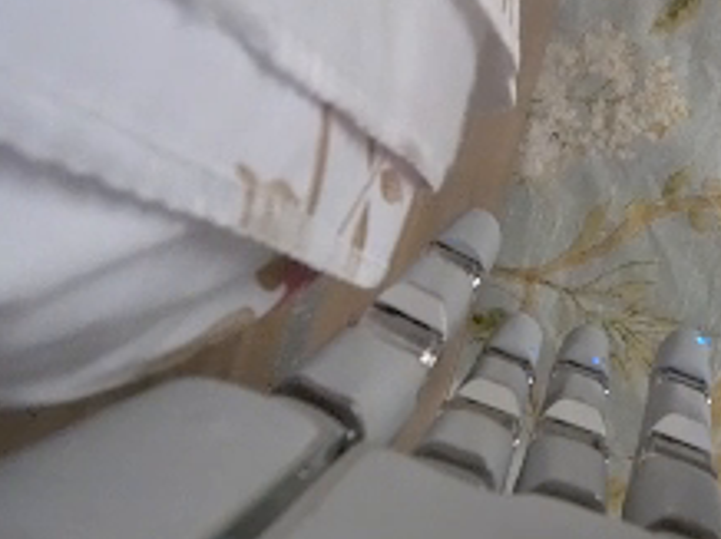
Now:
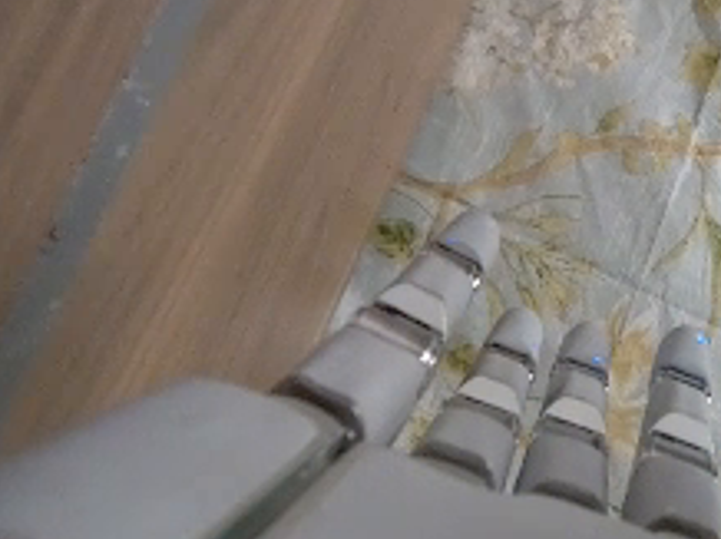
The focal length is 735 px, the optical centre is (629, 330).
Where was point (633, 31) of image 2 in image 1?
[684, 95]
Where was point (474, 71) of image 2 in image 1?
[541, 158]
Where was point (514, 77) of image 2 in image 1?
[578, 157]
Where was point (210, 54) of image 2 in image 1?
hidden
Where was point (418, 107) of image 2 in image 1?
[496, 205]
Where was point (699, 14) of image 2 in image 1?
out of view
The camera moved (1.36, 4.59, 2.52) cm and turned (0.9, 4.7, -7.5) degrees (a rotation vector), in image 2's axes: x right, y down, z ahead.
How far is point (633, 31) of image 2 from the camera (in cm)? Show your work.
Same point in image 1: (684, 95)
Lens distortion: small, but non-square pixels can throw off triangulation
Depth ≈ 50.3 cm
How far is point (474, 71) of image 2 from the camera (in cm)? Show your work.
Same point in image 1: (541, 158)
Lens distortion: small, but non-square pixels can throw off triangulation
Depth ≈ 48.9 cm
